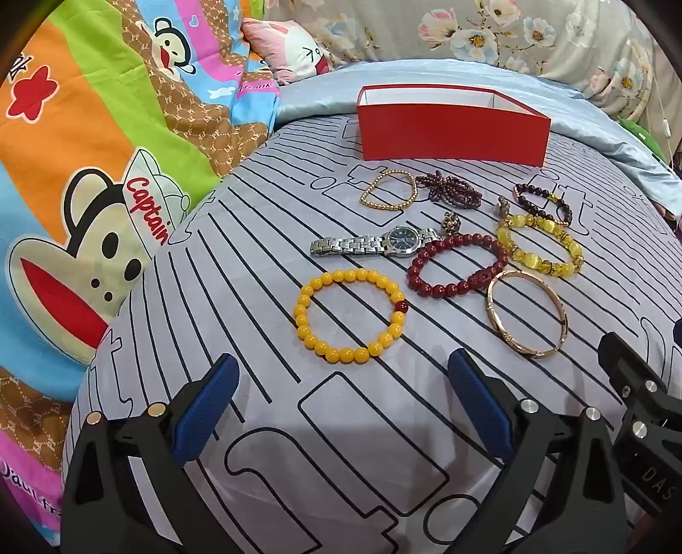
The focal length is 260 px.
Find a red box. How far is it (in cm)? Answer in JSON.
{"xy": [406, 122], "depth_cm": 23.2}
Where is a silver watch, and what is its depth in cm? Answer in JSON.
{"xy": [401, 241], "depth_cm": 17.5}
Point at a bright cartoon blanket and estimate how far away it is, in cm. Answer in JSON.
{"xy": [183, 99], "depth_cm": 31.5}
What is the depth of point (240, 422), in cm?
11.3
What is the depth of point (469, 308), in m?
0.138
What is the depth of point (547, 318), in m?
0.121
